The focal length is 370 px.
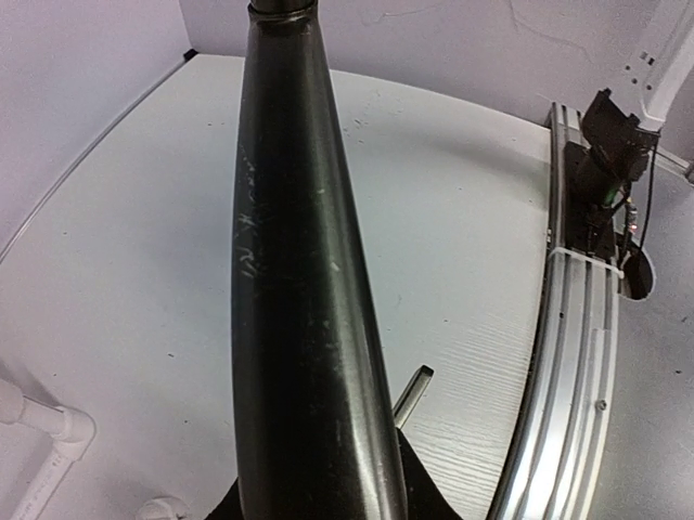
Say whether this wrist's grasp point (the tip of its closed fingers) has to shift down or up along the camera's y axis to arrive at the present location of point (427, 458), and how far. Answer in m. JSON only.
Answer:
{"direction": "down", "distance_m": 0.126}

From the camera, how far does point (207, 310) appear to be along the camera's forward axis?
14.31 inches

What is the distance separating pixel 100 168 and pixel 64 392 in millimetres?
352

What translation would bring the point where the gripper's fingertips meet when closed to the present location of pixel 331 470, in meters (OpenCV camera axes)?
(-0.001, -0.021, -0.047)

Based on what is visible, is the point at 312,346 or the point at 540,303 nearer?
the point at 312,346

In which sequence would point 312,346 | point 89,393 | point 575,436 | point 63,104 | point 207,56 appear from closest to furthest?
point 312,346 < point 575,436 < point 89,393 < point 63,104 < point 207,56

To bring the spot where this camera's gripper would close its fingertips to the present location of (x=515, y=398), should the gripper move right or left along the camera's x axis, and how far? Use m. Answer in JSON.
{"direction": "right", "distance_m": 0.168}

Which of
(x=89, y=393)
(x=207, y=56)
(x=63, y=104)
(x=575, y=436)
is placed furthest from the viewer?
(x=207, y=56)

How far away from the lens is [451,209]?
424 millimetres

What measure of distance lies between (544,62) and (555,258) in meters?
0.32

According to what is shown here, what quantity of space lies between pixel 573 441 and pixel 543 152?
1.317 ft

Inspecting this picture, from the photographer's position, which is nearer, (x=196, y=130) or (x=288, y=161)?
(x=288, y=161)

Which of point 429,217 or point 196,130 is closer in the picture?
point 429,217

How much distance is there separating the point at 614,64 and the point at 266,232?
0.61m

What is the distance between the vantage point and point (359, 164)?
46.8 cm

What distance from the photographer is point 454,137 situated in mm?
495

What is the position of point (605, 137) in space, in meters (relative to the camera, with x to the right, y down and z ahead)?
(0.292, -0.127, 0.316)

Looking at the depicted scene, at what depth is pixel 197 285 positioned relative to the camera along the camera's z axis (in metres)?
0.38

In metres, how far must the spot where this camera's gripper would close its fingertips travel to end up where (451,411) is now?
0.25

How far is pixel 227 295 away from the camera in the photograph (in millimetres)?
372

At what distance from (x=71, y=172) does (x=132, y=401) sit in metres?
0.43

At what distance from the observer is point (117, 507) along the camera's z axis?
25.1 centimetres

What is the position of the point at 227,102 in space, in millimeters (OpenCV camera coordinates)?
(-183, -252, 561)

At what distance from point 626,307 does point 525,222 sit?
0.16m

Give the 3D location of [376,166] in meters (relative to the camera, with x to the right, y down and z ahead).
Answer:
(0.050, -0.112, 0.464)

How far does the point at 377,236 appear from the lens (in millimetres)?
405

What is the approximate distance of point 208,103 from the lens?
563 millimetres
